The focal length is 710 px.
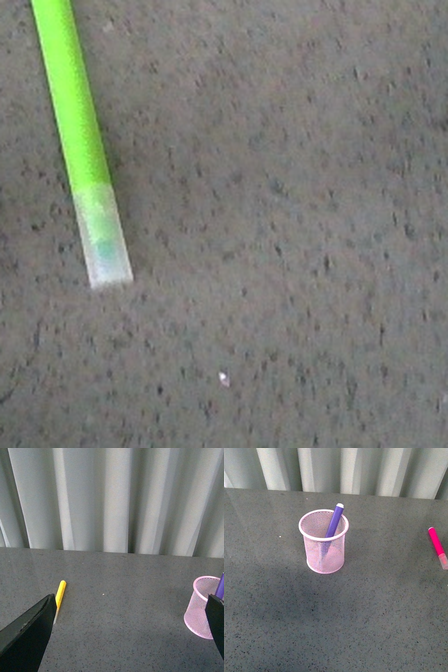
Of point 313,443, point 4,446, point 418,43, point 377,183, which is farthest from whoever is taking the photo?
point 418,43

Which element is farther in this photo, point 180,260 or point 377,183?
point 377,183

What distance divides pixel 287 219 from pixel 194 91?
6.2 cm

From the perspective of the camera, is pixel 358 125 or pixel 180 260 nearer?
pixel 180 260

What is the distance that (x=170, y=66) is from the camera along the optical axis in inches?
11.16

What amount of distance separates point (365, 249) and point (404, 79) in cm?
7.6

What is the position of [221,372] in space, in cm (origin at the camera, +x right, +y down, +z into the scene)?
(-0.2, 5.1, 25.2)

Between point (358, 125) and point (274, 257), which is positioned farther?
point (358, 125)

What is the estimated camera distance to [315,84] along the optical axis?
0.293 meters

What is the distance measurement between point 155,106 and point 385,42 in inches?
3.98

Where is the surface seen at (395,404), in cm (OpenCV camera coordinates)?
(5.7, 6.1, 26.1)

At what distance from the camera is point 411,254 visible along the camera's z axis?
0.278 meters

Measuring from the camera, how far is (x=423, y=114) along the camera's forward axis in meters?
0.297

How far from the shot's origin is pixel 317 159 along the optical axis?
283mm

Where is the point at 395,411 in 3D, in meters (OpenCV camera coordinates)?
(0.057, 0.063, 0.261)

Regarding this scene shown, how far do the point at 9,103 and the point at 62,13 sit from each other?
0.042 metres

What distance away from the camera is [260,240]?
269 mm

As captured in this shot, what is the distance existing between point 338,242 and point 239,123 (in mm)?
58

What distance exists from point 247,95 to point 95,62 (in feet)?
0.205

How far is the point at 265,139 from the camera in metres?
0.281

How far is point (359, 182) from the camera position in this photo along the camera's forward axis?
0.283 metres

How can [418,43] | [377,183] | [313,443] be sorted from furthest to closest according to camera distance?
[418,43] > [377,183] > [313,443]

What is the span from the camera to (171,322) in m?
0.254
